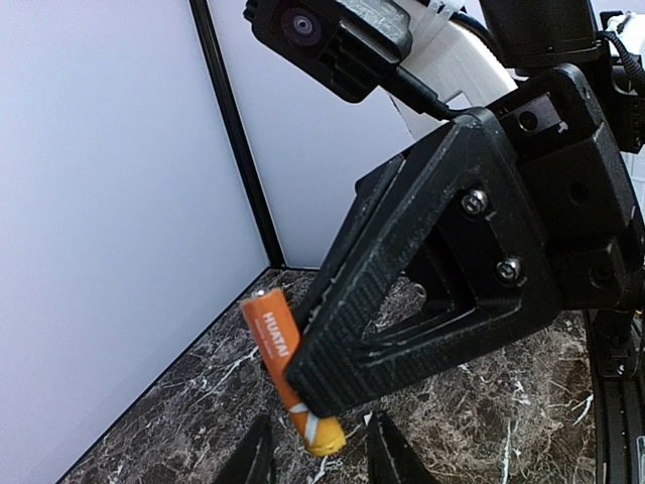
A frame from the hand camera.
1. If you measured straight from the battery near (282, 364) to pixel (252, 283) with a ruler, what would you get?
31.9 inches
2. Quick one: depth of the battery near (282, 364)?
2.9 inches
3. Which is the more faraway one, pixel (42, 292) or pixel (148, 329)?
pixel (148, 329)
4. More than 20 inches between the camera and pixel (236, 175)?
yep
